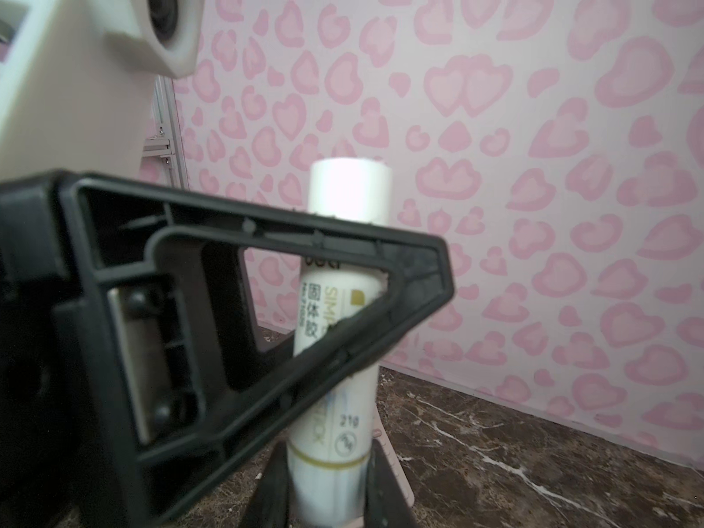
**Question:** depth check: the spot at pixel (367,420) vs the spot at pixel (383,40), which is farther
(1) the spot at pixel (383,40)
(2) the spot at pixel (367,420)
**Answer:** (1) the spot at pixel (383,40)

**Question:** When you look at this picture and think about how far things are from the camera, which would you say is nearer, the spot at pixel (524,93) or the spot at pixel (323,231)?
(1) the spot at pixel (323,231)
(2) the spot at pixel (524,93)
**Answer:** (1) the spot at pixel (323,231)

**Question:** i need the depth for the spot at pixel (554,308)
(1) 315 mm
(2) 185 mm
(3) 109 mm
(4) 535 mm
**Answer:** (4) 535 mm

**Question:** Between the spot at pixel (323,231) and the spot at pixel (554,308), what's the distance?
(1) 4862 mm
(2) 587 mm
(3) 2403 mm
(4) 1188 mm
**Answer:** (2) 587 mm

**Question:** Compute the depth of the spot at pixel (327,404) in camera coordinates.
(1) 43 mm
(2) 217 mm
(3) 74 mm
(4) 126 mm
**Answer:** (3) 74 mm

**Question:** how far away is the spot at pixel (354,425) from the camera in this shot
(1) 75 mm
(2) 140 mm
(3) 261 mm
**Answer:** (1) 75 mm

**Question:** I want to know how far the spot at pixel (383,40) is from the spot at pixel (367,420).
(1) 935 mm
(2) 556 mm
(3) 1574 mm
**Answer:** (2) 556 mm

**Question:** Length of the straight line joining the spot at pixel (327,404) and the spot at pixel (524,93)?
(1) 122 mm
(2) 254 mm
(3) 526 mm
**Answer:** (3) 526 mm

